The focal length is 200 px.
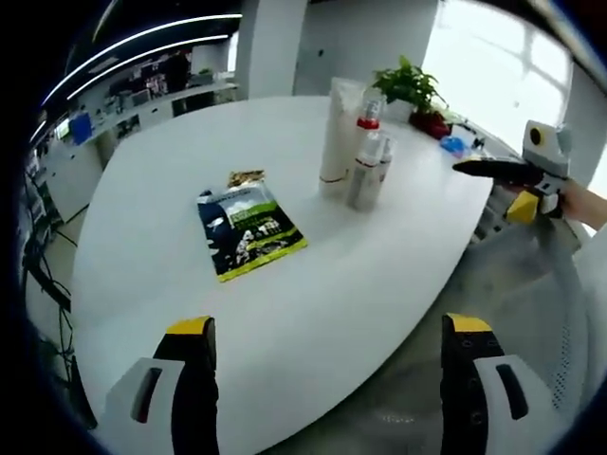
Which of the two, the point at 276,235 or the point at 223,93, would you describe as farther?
the point at 223,93

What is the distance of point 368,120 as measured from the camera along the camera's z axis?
0.844 feet

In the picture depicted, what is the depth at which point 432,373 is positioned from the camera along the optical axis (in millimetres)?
152

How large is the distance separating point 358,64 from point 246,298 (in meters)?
3.032

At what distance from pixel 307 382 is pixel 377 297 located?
0.395 feet

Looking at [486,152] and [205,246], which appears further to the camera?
[486,152]

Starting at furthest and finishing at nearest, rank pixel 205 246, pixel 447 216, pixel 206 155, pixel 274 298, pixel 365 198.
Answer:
pixel 206 155
pixel 447 216
pixel 365 198
pixel 205 246
pixel 274 298

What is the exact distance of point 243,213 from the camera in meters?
0.269

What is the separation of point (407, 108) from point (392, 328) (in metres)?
1.055

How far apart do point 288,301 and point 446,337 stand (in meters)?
0.156

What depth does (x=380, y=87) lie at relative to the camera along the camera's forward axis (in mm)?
820

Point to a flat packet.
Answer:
(248, 230)

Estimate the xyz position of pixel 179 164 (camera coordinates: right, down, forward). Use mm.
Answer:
(-327, -158, 353)

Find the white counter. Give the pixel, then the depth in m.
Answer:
[313,284], 0.215 m

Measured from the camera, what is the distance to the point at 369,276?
0.762 feet

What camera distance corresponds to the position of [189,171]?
335 millimetres

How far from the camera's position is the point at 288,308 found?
0.192 m

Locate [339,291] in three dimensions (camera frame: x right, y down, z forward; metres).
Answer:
(0.018, 0.063, 0.214)

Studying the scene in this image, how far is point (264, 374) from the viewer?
0.142m
